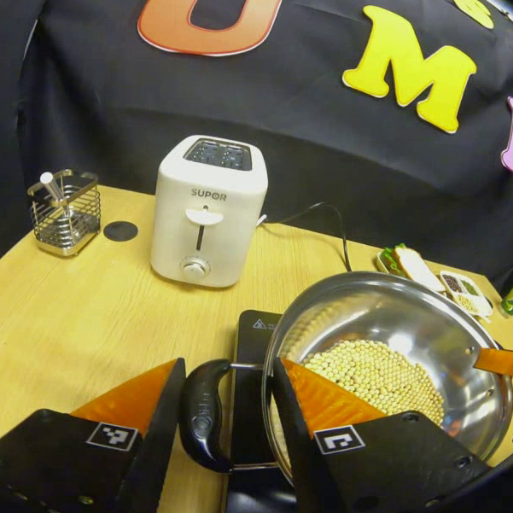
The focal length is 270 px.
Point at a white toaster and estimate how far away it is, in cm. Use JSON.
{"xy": [213, 180], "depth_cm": 24.9}
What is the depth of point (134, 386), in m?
0.106
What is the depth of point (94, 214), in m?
0.340
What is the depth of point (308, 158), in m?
0.526
